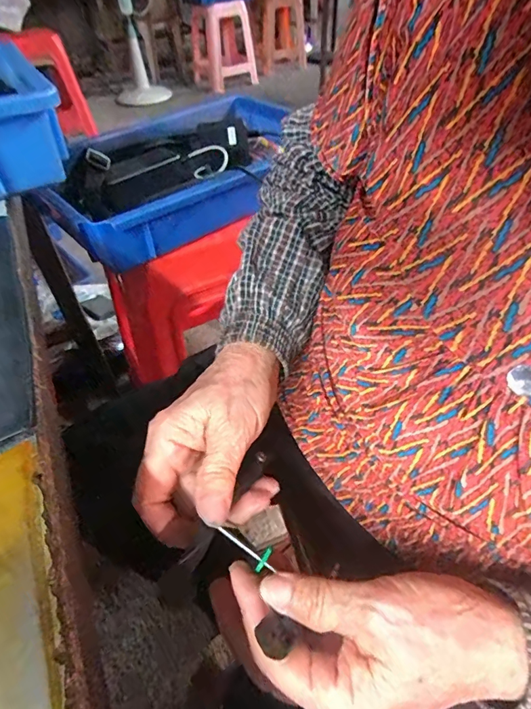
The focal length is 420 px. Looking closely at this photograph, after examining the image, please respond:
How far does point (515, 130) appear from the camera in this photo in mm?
156

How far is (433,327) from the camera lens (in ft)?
0.630

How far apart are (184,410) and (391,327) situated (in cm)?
12.4

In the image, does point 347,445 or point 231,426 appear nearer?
point 231,426

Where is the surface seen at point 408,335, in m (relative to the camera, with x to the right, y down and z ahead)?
(0.069, -0.009, 0.202)

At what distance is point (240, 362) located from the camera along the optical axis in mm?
260

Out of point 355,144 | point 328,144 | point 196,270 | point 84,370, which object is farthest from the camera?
point 84,370

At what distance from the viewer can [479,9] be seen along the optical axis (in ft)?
0.498

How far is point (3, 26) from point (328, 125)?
2.377 metres

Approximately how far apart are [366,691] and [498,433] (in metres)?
0.122

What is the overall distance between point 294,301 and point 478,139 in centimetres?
15.5

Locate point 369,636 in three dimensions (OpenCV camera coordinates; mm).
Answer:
(45, 121, 180)

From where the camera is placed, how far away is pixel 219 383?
250mm

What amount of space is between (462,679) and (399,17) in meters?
0.282

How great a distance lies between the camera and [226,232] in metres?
0.594

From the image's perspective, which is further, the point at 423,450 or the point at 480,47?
the point at 423,450

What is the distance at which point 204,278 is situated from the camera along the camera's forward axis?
60.7cm

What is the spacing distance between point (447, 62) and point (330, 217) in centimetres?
16.4

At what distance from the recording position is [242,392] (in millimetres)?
250

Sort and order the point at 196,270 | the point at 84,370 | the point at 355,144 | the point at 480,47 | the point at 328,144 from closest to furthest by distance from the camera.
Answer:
1. the point at 480,47
2. the point at 355,144
3. the point at 328,144
4. the point at 196,270
5. the point at 84,370

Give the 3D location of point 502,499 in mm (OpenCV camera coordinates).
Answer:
(115, 71, 205)

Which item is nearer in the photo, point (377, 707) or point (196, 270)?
point (377, 707)

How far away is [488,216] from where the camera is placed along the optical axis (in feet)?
0.553
